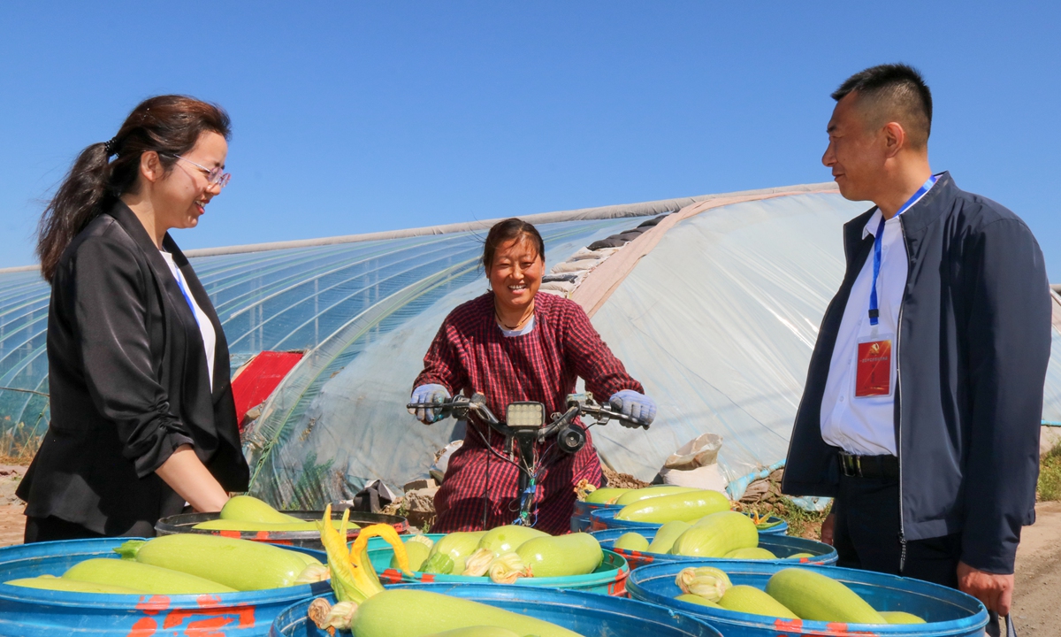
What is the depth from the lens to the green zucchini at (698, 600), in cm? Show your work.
Opposite edges: (675, 597), (722, 608)
Physical size parallel to the image plane ≈ 7.7 cm
Size in pixels = √((722 − 675)² + (608 − 597)²) = 48 px
Focal length ≈ 850 px
Depth = focal length × physical size ÷ size in pixels = 850 × 7.7 ÷ 48 = 136.4 cm
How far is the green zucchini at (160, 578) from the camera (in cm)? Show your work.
Opposite edges: (74, 565), (235, 591)
Physical size parallel to the image plane ≈ 25.0 cm
Size in pixels = √((235 − 74)² + (591 − 565)²) = 163 px
Depth = focal length × physical size ÷ size in pixels = 850 × 25.0 ÷ 163 = 130.4 cm
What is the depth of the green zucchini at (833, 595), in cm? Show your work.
Opposite edges: (772, 576), (887, 623)
Physical size parallel to the image plane ≈ 19.9 cm
Size in pixels = √((887 − 772)² + (623 − 576)²) = 124 px
Depth = focal length × physical size ÷ size in pixels = 850 × 19.9 ÷ 124 = 136.4 cm
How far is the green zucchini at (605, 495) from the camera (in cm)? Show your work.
Opposite edges: (585, 501), (631, 488)
Physical size parallel to the image plane ≈ 14.9 cm
Size in pixels = √((631 − 585)² + (501 − 488)²) = 48 px
Depth = focal length × physical size ÷ size in pixels = 850 × 14.9 ÷ 48 = 263.9 cm
